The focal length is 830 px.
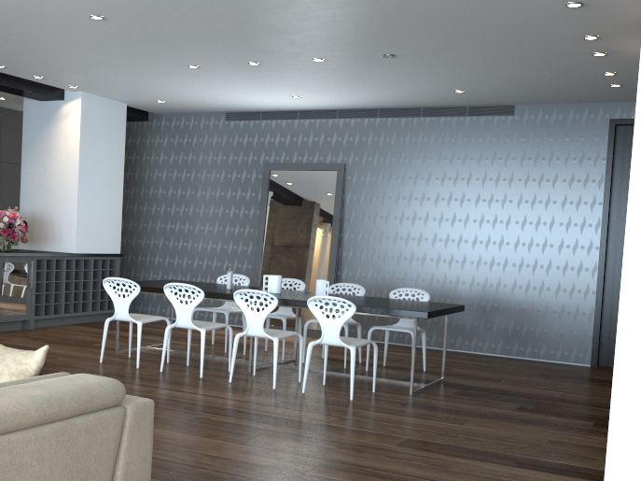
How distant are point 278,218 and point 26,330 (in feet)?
11.8

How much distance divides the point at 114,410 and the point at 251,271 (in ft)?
27.3

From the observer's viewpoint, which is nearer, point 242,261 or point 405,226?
point 405,226

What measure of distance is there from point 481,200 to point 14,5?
588cm

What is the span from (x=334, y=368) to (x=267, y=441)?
10.4 ft

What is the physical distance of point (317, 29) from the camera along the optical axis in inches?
271

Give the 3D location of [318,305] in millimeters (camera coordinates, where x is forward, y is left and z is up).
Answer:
(6807, 16, -539)

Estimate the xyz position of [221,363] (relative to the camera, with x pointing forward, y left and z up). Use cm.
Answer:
(814, 98, -122)

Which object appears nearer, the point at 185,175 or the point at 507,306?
the point at 507,306

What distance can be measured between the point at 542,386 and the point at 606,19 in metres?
3.47

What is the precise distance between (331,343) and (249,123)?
17.9 feet

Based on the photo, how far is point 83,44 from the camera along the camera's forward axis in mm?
7767

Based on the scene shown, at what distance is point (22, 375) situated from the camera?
3.37 meters

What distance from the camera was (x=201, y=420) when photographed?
5.60 metres

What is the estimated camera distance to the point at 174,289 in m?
7.37

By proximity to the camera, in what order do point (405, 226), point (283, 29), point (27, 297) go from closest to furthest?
point (283, 29) < point (27, 297) < point (405, 226)

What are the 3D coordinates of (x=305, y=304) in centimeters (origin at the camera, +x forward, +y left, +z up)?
(740, 13, -58)

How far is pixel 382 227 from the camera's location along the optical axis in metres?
10.7

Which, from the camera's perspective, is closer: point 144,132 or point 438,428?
point 438,428

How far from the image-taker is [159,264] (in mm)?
12114

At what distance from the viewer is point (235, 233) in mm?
11586

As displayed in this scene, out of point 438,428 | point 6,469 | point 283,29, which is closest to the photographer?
point 6,469

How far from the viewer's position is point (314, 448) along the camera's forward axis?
5.05m
